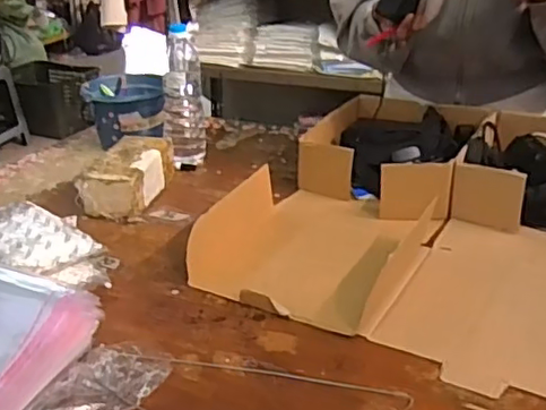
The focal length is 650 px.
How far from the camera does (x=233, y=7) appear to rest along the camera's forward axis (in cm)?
255.3

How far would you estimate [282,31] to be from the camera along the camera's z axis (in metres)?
2.561

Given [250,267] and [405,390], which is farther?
[250,267]

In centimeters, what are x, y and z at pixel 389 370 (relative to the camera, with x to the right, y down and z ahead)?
(12.6, 18.5, 73.7)

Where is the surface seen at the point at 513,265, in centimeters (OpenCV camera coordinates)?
(32.2, 8.4, 92.9)

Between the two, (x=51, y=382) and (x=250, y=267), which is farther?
(x=250, y=267)

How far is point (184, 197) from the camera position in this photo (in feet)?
3.768

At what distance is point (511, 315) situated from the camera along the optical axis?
0.824m

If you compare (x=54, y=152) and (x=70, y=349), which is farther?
(x=54, y=152)

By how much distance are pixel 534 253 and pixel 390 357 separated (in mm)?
320

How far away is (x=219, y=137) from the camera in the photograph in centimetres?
139.7

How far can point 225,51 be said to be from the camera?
2.627 meters

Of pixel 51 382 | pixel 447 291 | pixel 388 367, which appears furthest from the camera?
pixel 447 291

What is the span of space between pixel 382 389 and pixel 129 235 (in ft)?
1.614

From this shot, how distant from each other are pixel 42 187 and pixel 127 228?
251mm

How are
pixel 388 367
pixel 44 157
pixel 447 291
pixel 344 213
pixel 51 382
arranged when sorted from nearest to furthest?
pixel 51 382 < pixel 388 367 < pixel 447 291 < pixel 344 213 < pixel 44 157

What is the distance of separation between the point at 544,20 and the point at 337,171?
0.413m

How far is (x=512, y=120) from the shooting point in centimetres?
119.2

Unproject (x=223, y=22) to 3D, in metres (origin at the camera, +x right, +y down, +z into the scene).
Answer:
(-0.209, -0.727, 2.593)

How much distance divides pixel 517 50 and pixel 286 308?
25.93 inches

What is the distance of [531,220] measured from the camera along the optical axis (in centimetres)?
99.3

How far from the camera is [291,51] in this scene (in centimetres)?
257.8

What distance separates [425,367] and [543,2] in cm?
67.2
